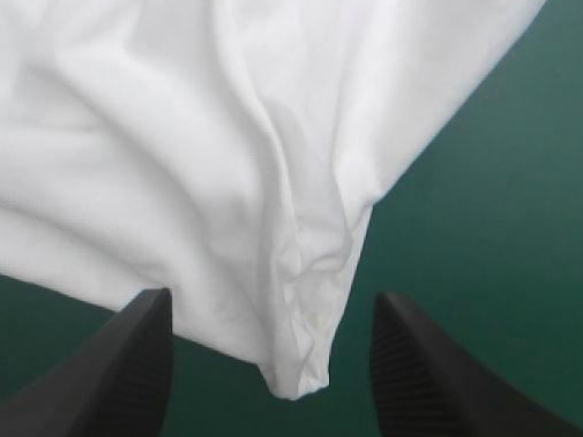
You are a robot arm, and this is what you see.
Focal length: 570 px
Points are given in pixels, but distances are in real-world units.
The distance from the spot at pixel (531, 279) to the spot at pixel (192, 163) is 129 millimetres.
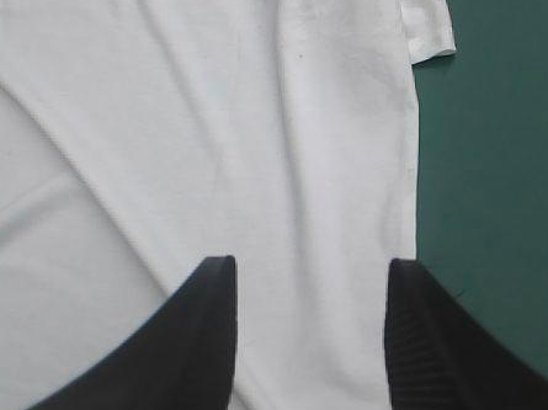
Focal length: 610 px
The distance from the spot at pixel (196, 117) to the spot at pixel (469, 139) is 201 millimetres.
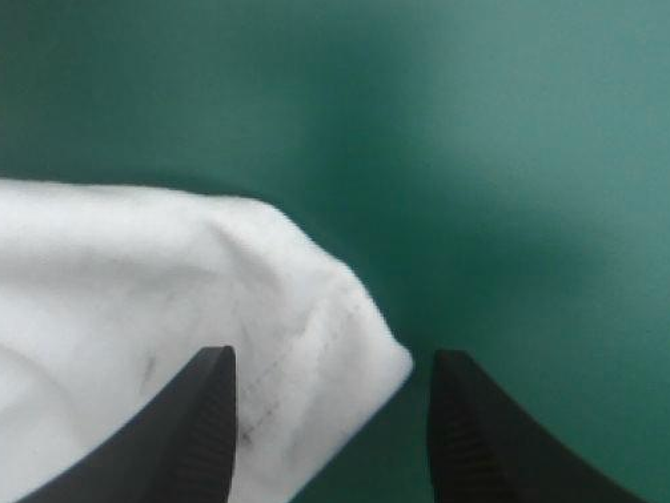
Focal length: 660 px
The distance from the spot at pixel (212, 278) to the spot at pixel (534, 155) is 65 millimetres.
